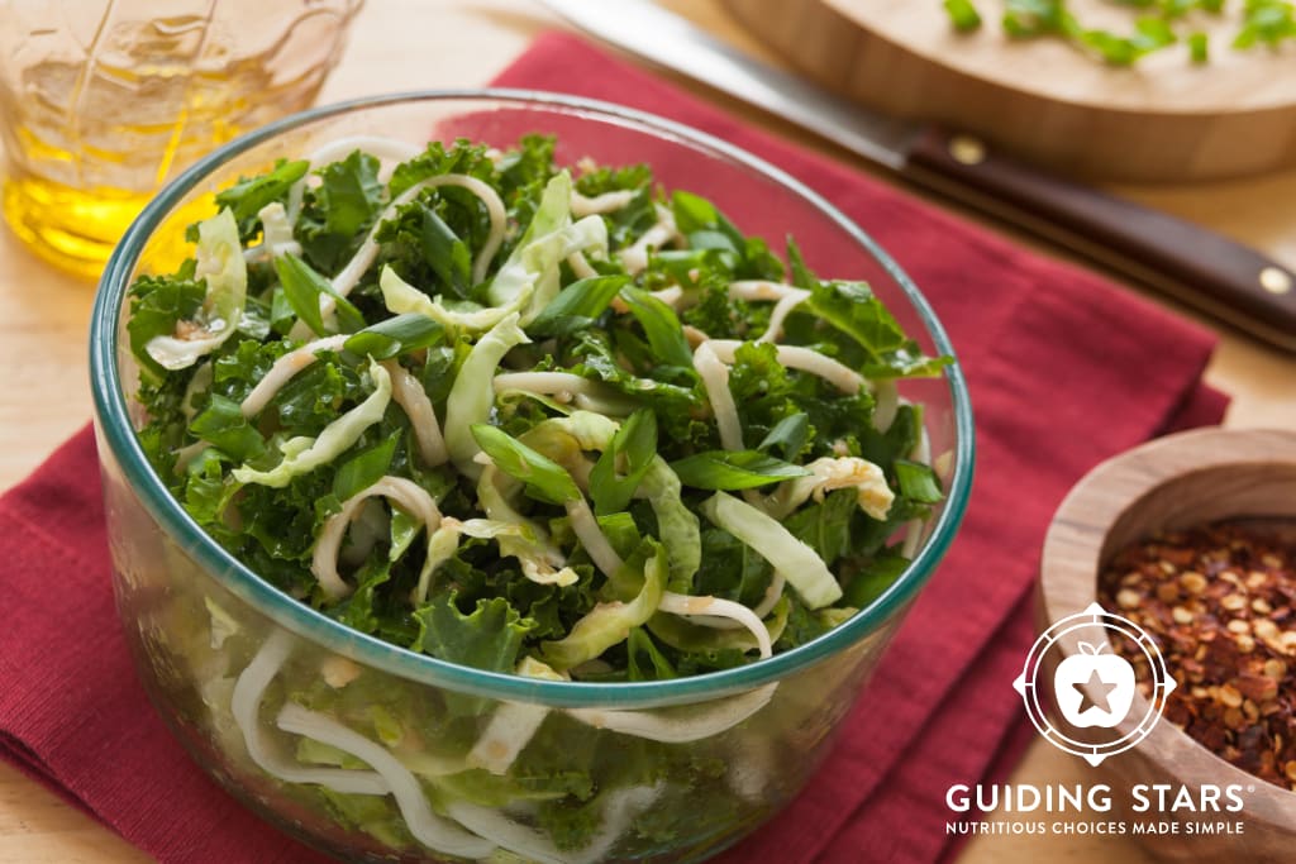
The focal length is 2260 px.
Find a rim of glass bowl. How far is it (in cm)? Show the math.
Pixel: (433, 664)
Endpoints: (96, 367), (952, 535)
Size in the image = sqrt((952 - 96)^2 + (535 - 367)^2) = 872 px
Physical size: about 17.1 cm
Depth = focal length * physical size / size in the image = 2260 * 17.1 / 872 = 44.3 cm
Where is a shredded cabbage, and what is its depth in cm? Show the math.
Pixel: (217, 300)
Endpoints: (182, 368), (233, 215)
Size in the image = sqrt((233 - 182)^2 + (368 - 215)^2) = 161 px
Physical size: about 3.4 cm
Depth = focal length * physical size / size in the image = 2260 * 3.4 / 161 = 47.7 cm
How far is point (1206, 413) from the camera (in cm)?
64.3
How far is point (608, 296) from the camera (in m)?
0.48
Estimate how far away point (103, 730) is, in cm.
49.4
